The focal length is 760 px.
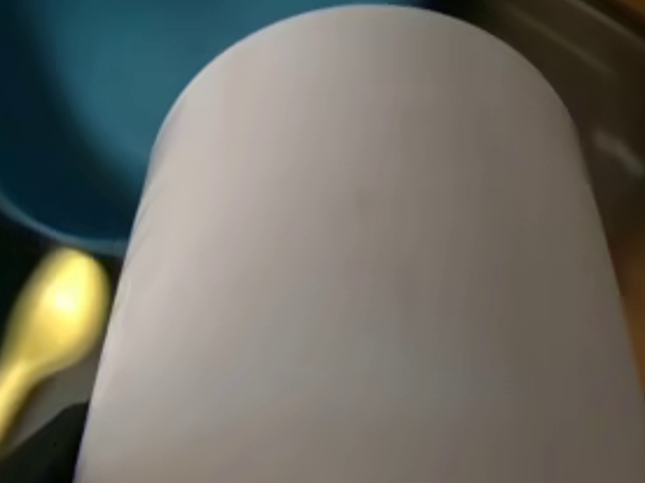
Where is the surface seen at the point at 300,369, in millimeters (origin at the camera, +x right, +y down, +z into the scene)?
(-2, 12, 72)

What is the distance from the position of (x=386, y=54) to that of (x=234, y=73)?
0.02 meters

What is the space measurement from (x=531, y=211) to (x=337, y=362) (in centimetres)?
3.2

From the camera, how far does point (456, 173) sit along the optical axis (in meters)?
0.09

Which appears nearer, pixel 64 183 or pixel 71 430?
pixel 71 430

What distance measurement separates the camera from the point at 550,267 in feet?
0.28

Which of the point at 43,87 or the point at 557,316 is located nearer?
the point at 557,316

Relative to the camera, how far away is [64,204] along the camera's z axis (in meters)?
0.32

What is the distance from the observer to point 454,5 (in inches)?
11.96

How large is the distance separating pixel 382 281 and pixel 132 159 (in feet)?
0.92

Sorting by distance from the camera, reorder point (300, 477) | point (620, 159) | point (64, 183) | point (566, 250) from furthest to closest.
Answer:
point (64, 183), point (620, 159), point (566, 250), point (300, 477)

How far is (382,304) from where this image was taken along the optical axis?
75 mm

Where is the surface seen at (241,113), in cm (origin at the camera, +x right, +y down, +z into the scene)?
(-1.0, -1.6, 9.5)

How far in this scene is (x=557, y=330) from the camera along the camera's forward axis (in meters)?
0.08

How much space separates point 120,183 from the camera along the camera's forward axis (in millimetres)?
338

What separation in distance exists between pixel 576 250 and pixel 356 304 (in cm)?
3.0

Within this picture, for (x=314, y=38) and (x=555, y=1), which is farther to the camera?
(x=555, y=1)

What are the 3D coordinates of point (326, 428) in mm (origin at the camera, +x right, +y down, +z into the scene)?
(0, 17, 69)

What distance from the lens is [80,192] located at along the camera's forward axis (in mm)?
329

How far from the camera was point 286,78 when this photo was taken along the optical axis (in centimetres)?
9.5

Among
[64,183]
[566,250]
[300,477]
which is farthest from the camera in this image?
[64,183]

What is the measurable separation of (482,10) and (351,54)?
8.80 inches
